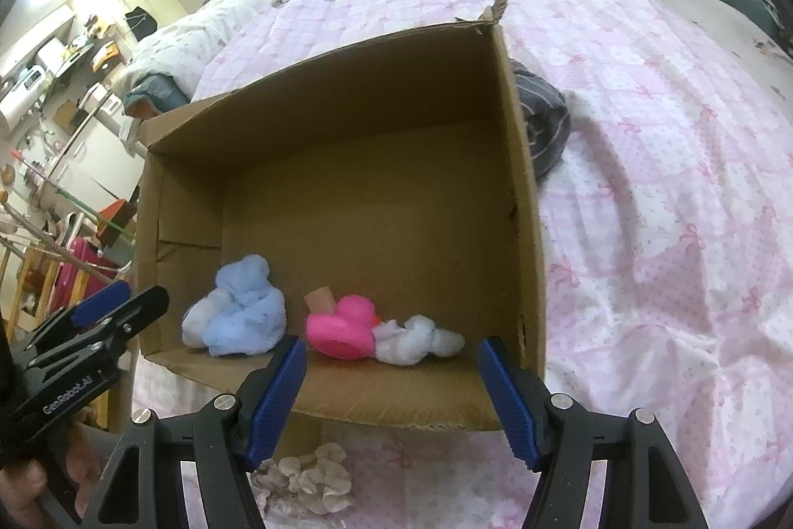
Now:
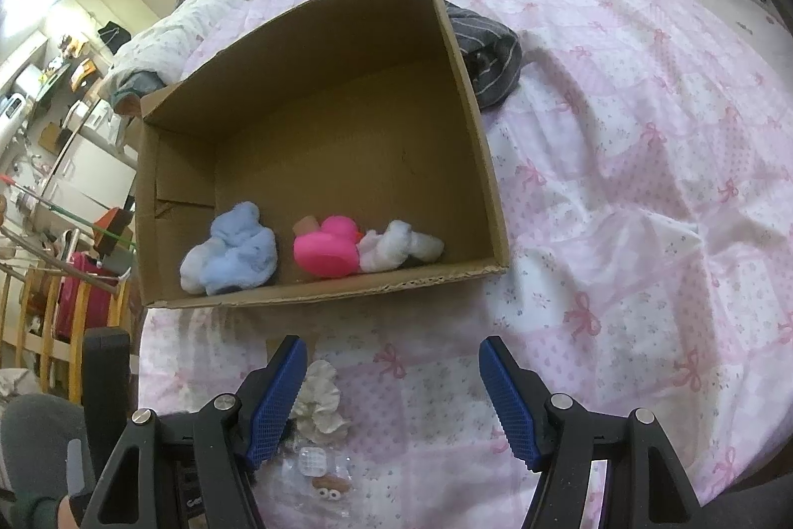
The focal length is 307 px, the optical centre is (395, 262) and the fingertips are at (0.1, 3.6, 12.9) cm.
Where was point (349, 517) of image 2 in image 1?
out of view
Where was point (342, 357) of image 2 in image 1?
[348, 439]
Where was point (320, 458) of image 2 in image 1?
out of view
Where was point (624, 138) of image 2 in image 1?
[663, 238]
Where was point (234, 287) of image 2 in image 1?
[239, 354]
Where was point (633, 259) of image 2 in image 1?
[651, 382]
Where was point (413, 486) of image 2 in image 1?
out of view
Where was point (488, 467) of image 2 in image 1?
out of view
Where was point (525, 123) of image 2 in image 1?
[565, 208]
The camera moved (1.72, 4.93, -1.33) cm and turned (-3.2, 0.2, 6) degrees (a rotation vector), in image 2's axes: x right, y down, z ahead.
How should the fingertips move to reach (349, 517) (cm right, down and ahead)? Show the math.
Match in image 1: out of view, so can't triangulate
Estimated depth ≈ 14.9 cm
Right of the camera ≈ -3.0 cm
Down from the camera ≈ 16.8 cm
From the fingertips = (right, down, depth) − fingertips = (-3.0, 16.8, 14.9) − (0.1, 3.6, 12.9) = (-3.1, 13.2, 2.0) cm
If I closed now, would that point be between the fingertips? no
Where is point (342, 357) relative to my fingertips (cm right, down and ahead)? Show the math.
Match in image 1: (348, 439)
Lens distortion: too large to triangulate
Estimated depth ≈ 20.3 cm
Right of the camera ≈ -3.6 cm
Down from the camera ≈ 6.5 cm
From the fingertips = (right, down, depth) − fingertips = (-3.6, 6.5, 20.3) − (0.1, 3.6, 12.9) = (-3.7, 2.9, 7.4) cm
If I closed now, would that point be between the fingertips? no
